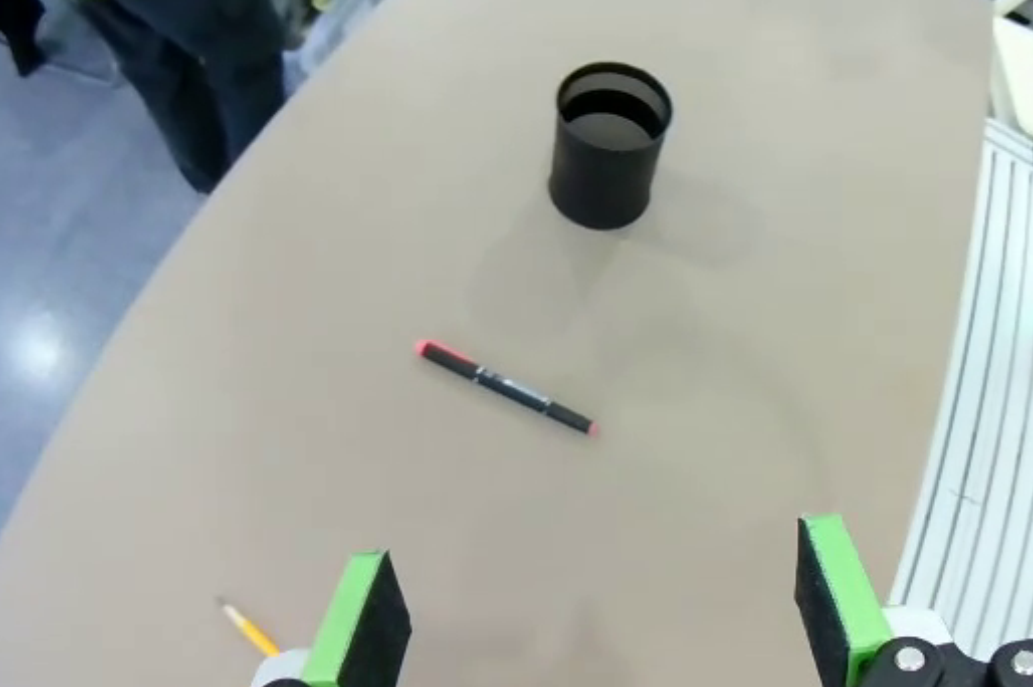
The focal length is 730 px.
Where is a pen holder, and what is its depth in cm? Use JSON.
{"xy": [613, 109], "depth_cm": 52.9}
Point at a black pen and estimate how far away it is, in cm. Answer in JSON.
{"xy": [427, 346], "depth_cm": 49.9}
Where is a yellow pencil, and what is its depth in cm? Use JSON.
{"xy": [234, 615], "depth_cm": 41.5}
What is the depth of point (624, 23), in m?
0.66
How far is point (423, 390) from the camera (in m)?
0.50
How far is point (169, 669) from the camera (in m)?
0.40
